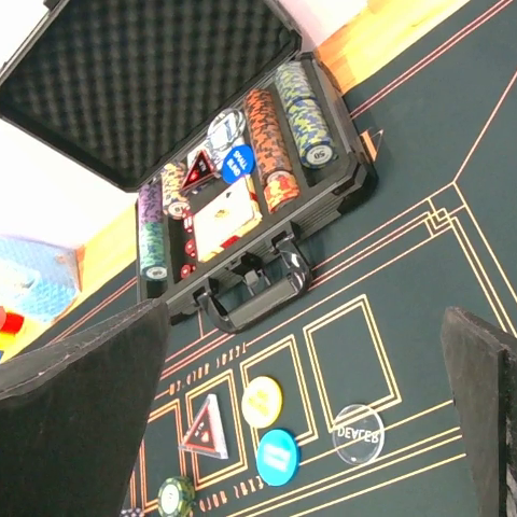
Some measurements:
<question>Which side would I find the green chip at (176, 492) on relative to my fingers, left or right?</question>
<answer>Pretty sure it's left.</answer>
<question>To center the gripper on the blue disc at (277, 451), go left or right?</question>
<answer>Should be left.</answer>
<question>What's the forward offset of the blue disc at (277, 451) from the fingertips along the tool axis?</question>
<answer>Estimated 57 mm.</answer>
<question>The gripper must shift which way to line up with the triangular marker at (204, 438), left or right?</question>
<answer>Confirmed: left.</answer>
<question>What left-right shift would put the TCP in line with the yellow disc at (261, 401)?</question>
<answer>57 mm to the left.</answer>
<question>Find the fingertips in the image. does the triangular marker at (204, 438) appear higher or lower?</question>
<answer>The triangular marker at (204, 438) is lower in the image.</answer>
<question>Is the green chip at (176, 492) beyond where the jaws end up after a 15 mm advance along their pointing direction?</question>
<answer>yes</answer>
